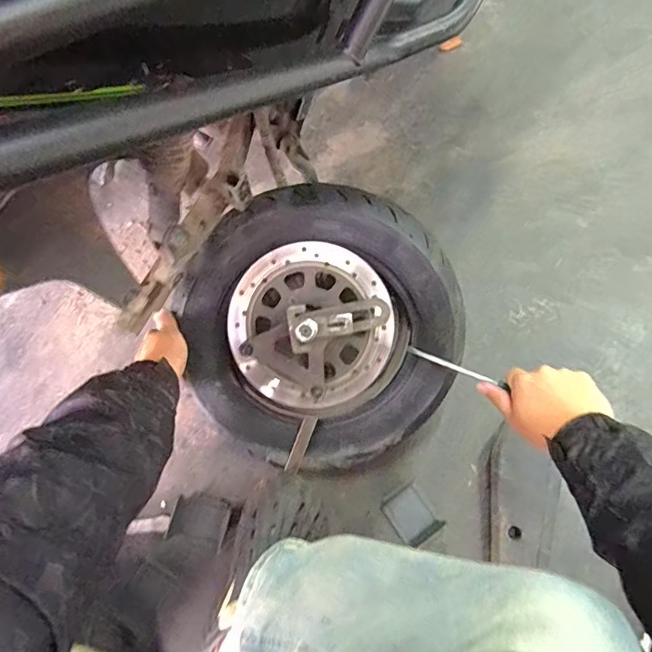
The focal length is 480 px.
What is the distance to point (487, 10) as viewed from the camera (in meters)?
0.974

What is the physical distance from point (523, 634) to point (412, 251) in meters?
0.405

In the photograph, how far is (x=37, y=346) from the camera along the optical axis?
0.774 m

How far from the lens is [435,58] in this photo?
946 millimetres

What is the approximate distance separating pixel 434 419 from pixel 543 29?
0.814m

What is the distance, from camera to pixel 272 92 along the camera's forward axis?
326 mm

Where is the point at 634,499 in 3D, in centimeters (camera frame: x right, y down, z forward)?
(24.2, 13.6, 37.4)

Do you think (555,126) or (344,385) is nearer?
(344,385)

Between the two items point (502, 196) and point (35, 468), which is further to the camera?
point (502, 196)

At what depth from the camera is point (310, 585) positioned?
1.761ft

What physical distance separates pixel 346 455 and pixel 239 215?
1.204 feet

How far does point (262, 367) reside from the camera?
62.3 cm

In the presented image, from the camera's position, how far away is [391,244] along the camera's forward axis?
59.2cm

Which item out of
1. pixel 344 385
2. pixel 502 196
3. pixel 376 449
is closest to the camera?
pixel 344 385

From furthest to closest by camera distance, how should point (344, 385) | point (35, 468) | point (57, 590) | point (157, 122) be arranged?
point (344, 385) → point (35, 468) → point (57, 590) → point (157, 122)

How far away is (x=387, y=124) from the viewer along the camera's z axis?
0.906 meters

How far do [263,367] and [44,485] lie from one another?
0.313m

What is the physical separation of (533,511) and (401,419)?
9.50 inches

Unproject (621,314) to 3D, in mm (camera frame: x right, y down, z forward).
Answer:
(504, -20, 814)

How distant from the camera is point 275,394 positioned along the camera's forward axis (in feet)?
2.093

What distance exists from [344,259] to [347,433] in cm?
25.1

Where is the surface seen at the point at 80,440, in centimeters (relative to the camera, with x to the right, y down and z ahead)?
(-20.6, 9.6, 40.1)

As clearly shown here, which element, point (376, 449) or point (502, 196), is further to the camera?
point (502, 196)
